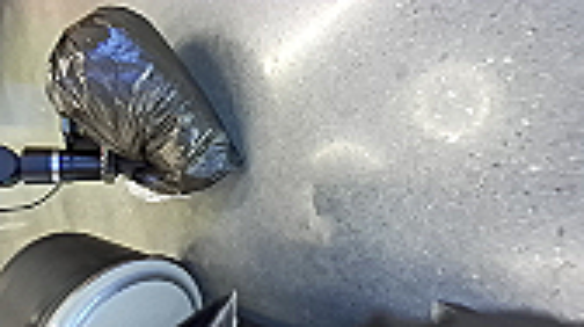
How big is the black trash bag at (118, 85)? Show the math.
Actual span: about 29.3 cm
Edge pixels: (73, 24), (196, 188)
Span in pixels = sqrt((196 - 73)^2 + (188 - 24)^2) = 205 px
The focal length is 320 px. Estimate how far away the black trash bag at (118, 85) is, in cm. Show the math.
Depth = focal length * actual span / span in pixels = 320 * 29.3 / 205 = 45.7 cm
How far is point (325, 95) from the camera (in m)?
0.428
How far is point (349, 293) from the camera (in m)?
0.438
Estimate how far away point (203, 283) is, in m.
0.651
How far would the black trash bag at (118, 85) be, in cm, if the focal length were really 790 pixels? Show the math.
Depth = focal length * actual span / span in pixels = 790 * 29.3 / 205 = 112.9 cm
